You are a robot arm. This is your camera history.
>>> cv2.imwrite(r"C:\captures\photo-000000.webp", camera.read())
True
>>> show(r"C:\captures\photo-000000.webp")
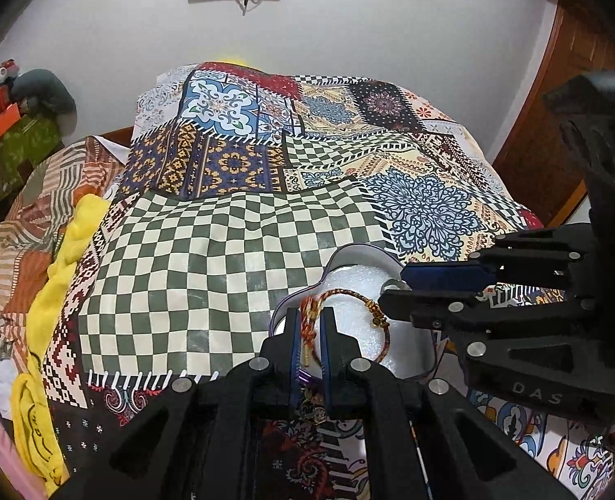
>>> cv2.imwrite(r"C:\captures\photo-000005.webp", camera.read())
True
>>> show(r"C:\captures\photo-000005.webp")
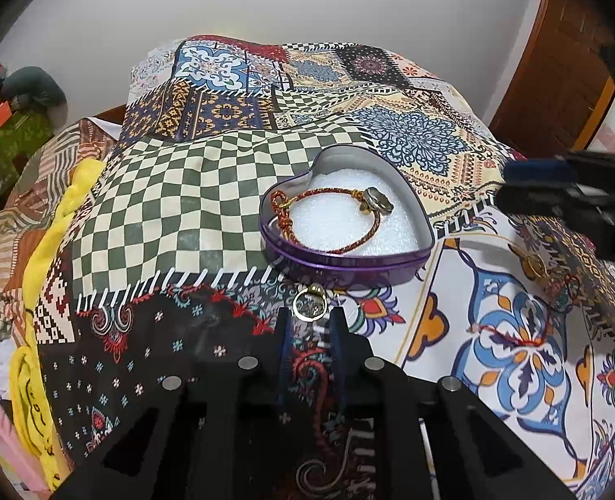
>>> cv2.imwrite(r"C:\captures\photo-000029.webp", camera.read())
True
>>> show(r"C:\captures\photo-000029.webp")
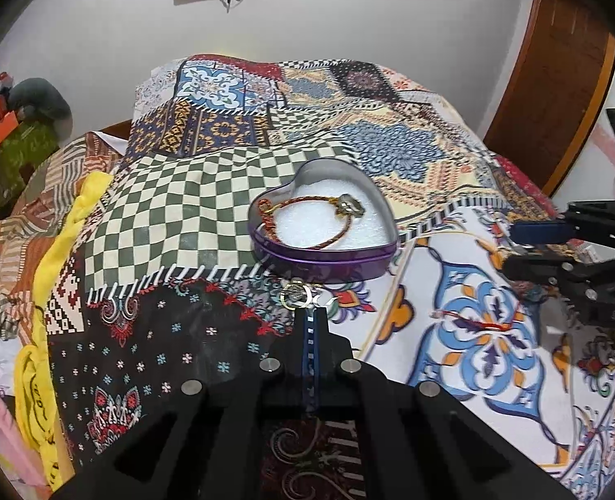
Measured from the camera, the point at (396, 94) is 21 inches away.
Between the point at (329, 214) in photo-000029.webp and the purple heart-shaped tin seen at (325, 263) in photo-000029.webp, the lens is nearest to the purple heart-shaped tin seen at (325, 263) in photo-000029.webp.
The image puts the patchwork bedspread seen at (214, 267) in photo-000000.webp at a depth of 7 inches.
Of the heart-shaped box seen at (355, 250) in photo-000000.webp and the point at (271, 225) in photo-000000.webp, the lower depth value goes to the heart-shaped box seen at (355, 250) in photo-000000.webp.
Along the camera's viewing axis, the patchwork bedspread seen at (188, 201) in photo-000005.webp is 6 inches out.
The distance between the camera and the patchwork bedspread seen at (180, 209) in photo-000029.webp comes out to 7 inches.
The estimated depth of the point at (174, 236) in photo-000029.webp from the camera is 7 inches.
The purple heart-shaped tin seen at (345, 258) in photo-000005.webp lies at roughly 5 inches from the camera.
